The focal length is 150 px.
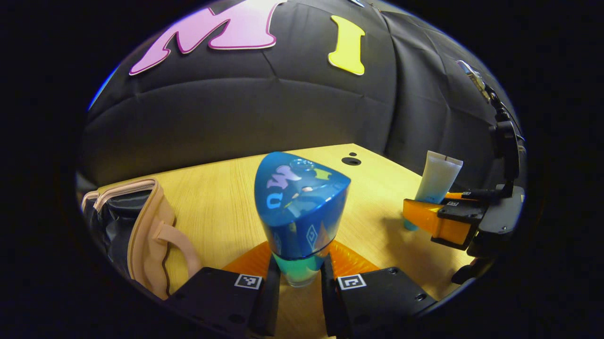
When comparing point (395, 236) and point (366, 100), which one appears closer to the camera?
point (395, 236)

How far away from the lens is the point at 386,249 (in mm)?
149

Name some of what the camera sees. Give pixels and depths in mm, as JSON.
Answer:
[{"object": "bottle", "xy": [299, 216], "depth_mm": 51}]

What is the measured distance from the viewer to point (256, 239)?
17.1cm

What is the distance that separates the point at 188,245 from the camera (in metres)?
0.14

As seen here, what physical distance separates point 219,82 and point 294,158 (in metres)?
0.30

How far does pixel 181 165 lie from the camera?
307 mm

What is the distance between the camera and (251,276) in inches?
2.61

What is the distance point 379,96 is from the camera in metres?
0.43

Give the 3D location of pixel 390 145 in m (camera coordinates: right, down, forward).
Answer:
(0.407, -0.140, 0.596)

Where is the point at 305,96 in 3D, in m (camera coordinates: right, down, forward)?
(0.011, -0.219, 0.339)

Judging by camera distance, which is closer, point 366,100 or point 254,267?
point 254,267

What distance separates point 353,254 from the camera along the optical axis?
0.324ft

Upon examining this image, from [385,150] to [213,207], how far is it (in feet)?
2.32

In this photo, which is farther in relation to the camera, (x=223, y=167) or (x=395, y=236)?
(x=223, y=167)

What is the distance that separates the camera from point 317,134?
0.44 m

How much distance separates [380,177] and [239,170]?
13.02 inches

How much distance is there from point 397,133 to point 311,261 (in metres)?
0.67
